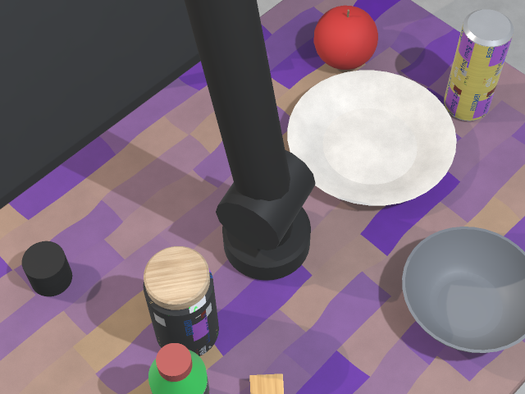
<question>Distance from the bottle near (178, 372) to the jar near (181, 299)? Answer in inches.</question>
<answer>2.5</answer>
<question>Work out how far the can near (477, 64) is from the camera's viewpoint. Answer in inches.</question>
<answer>37.5</answer>
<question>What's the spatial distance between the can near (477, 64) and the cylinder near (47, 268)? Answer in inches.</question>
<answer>19.5</answer>
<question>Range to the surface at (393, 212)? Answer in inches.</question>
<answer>38.2</answer>
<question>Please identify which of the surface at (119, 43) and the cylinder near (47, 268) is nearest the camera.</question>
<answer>cylinder near (47, 268)</answer>
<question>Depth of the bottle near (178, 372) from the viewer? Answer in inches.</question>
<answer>29.6</answer>
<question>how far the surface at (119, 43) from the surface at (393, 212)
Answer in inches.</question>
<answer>27.4</answer>
